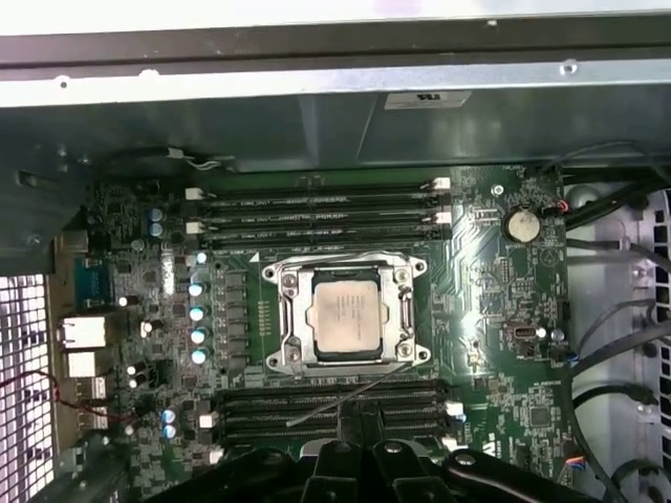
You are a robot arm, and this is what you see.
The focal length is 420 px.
What's farther from the viewpoint: the spot at (606, 225) or the spot at (446, 198)?
Answer:
spot at (606, 225)
how about the cpu near (346, 318), is it farther than 0.4 m from the camera
(yes/no)
Answer:
No.
How far off is the socket near (285, 315) from whoever took this picture in metres? No need to be exact. Number only.
Answer:
0.26
Find the depth of the thin metal bar near (327, 406). Give it in metres. No need to be exact. Number only.
Answer:
0.26
What's the z-distance of the spot at (186, 311) from the camera in metres? No need to be exact. Number only.
Answer:
0.26
How do the spot at (561, 41) and the spot at (449, 334) compare, which is closer to the camera?
Answer:
spot at (561, 41)
